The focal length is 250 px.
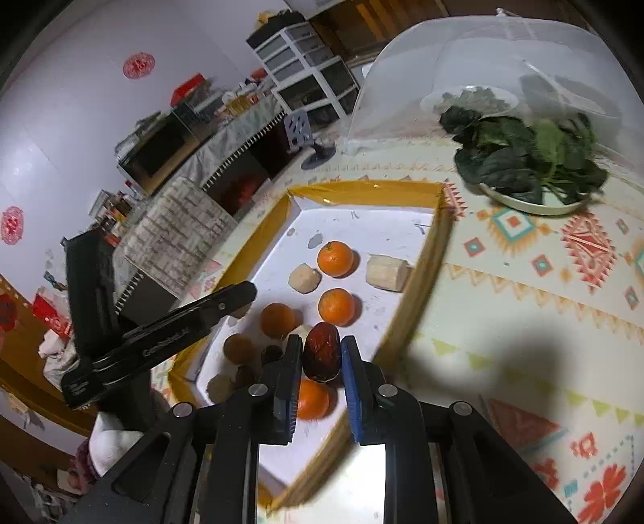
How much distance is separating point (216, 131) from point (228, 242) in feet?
3.673

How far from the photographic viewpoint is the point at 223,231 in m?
0.969

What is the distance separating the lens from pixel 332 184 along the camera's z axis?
297 millimetres

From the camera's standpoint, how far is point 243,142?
1.214 m

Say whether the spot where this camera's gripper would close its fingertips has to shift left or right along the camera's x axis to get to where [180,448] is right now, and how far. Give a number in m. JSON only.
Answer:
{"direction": "left", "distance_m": 0.040}

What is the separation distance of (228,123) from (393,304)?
1.414 meters

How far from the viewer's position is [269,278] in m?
0.317

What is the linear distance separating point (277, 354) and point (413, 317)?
0.407 ft

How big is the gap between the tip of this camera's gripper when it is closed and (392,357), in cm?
6.8

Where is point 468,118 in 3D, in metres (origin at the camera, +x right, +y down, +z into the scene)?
(0.171, -0.182, 0.200)

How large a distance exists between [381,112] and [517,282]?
36.0 centimetres

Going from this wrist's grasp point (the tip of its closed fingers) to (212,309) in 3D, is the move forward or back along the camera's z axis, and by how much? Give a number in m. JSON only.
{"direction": "forward", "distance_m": 0.032}

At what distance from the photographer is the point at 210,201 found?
3.022ft

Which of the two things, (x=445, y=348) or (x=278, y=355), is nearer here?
(x=445, y=348)

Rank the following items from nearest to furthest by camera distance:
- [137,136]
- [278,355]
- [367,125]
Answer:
[278,355] → [367,125] → [137,136]

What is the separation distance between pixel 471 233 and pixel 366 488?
0.240m

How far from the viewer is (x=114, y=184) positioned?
1108 mm

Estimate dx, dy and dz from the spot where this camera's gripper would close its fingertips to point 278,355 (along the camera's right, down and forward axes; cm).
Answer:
(-3.8, 3.4, 8.8)

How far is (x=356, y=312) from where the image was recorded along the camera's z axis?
0.221m

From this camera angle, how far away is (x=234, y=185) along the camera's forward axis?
4.806 ft

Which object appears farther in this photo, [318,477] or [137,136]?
[137,136]

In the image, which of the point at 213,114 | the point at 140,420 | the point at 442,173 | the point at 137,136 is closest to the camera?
the point at 140,420

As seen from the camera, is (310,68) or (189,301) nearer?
(189,301)

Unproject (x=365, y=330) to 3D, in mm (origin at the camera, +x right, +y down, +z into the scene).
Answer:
(40, 45, 207)

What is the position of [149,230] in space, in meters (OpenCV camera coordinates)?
(-0.643, -0.182, 0.772)

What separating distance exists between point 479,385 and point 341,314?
4.96 inches

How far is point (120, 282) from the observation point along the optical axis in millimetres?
947
